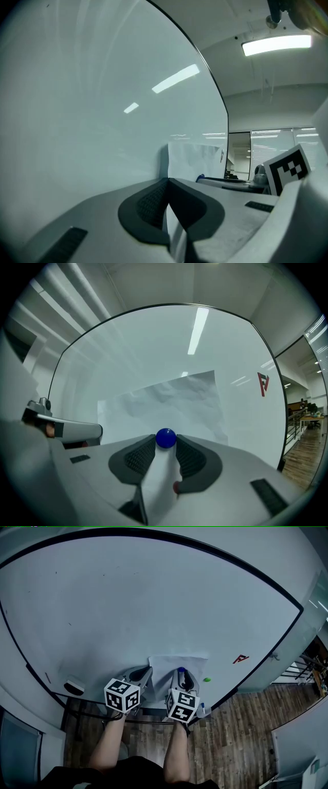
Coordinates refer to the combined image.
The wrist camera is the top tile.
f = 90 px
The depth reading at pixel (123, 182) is 69 mm.
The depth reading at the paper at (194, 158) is 153 mm.
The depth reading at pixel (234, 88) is 1921 mm.
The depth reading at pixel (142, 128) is 88 mm.
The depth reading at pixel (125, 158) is 73 mm.
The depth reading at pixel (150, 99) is 98 mm.
